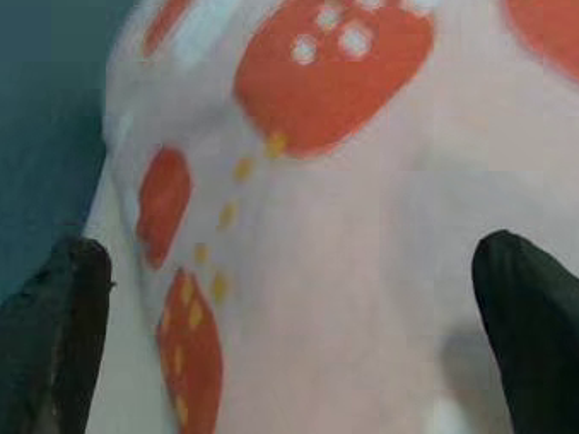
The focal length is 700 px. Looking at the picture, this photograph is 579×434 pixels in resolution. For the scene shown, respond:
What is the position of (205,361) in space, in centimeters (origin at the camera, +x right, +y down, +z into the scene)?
(-2.4, 4.1, 20.2)

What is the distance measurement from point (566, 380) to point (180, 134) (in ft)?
0.655

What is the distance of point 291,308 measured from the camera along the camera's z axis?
180 mm

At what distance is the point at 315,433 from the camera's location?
0.160 m

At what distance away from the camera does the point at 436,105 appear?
18.1 centimetres

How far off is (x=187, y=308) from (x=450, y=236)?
3.68 inches

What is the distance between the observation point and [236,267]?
0.206 metres

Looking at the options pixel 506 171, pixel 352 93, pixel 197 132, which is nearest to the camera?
pixel 506 171

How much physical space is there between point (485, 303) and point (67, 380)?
0.063 meters

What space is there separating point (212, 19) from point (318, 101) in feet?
0.301

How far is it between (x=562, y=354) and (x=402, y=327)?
7.0 centimetres

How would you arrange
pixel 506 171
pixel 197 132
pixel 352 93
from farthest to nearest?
pixel 197 132
pixel 352 93
pixel 506 171

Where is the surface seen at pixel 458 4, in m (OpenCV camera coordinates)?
(0.047, -0.059, 0.198)

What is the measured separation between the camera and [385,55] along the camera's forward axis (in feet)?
0.668

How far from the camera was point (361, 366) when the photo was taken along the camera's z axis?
0.159 m

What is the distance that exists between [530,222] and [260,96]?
0.356 feet

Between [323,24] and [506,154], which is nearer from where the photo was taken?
[506,154]

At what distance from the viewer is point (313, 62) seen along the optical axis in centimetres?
22.2

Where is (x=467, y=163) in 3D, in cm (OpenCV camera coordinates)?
(4.1, -1.3, 16.7)

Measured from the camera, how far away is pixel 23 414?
72mm

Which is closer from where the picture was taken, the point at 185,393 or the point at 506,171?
the point at 506,171

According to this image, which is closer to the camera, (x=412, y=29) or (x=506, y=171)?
(x=506, y=171)

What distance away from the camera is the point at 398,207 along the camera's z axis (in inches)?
6.79
